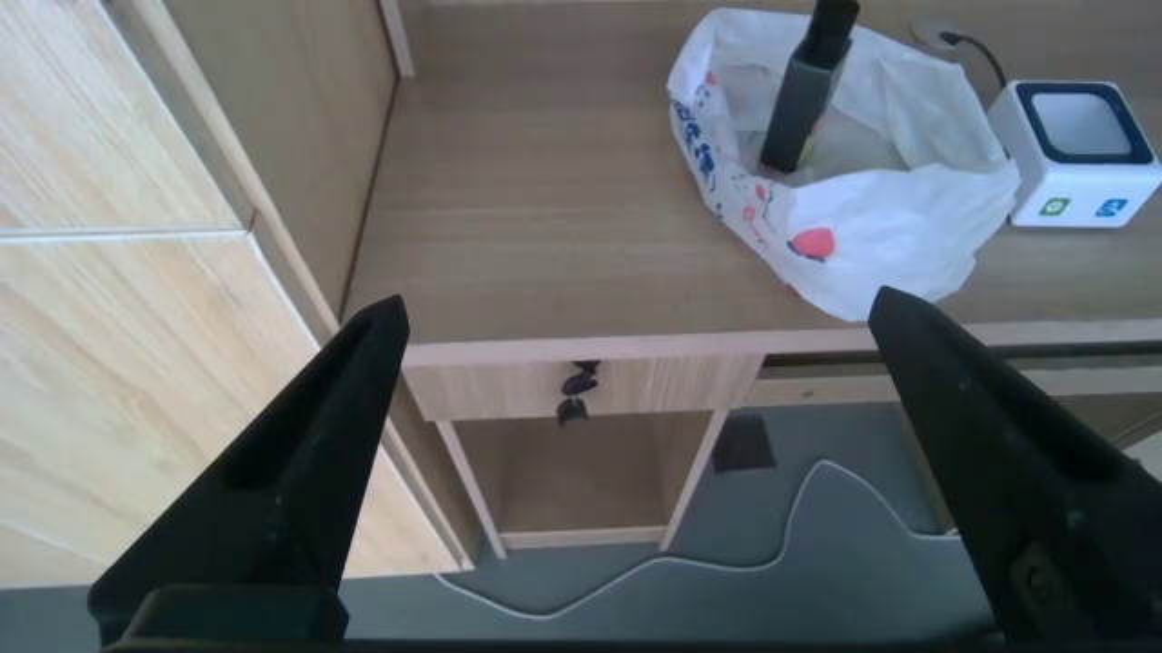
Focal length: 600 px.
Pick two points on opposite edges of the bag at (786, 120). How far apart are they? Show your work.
True size ≈ 28.4 cm
Endpoints: (682, 52), (979, 246)
Size in pixels = sqrt((979 - 682)^2 + (246 - 52)^2) = 355 px
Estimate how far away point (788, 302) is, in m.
0.454
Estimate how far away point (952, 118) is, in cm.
50.1
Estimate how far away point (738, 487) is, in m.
1.103
